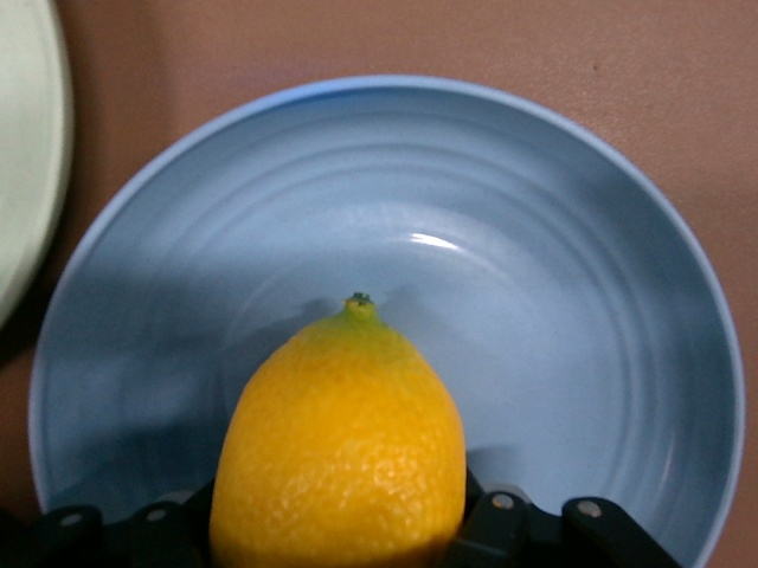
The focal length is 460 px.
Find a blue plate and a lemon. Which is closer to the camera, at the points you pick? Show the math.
Blue plate: at (569, 308), depth ≈ 13.5 cm
Lemon: at (340, 444), depth ≈ 9.0 cm
Comparison: 9.0 < 13.5
Closer: lemon
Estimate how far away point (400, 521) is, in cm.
8.7
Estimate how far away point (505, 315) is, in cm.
13.6
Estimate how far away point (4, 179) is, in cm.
11.9
